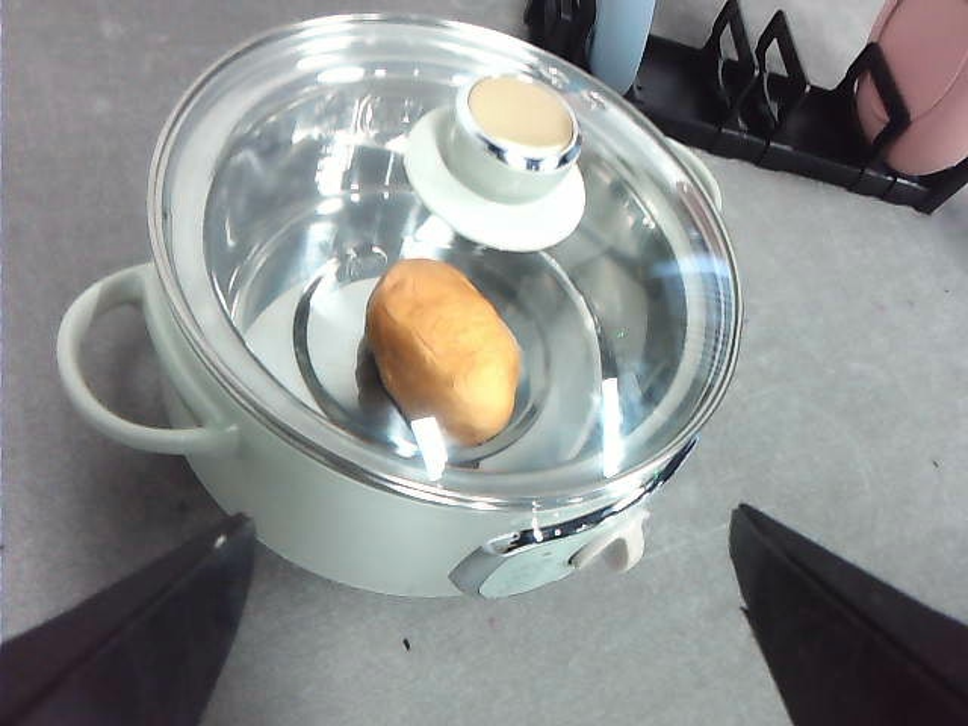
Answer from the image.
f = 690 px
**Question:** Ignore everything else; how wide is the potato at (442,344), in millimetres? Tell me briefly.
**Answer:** The potato at (442,344): about 87 mm.

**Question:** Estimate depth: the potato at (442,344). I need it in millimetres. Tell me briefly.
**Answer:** Looks like 294 mm.

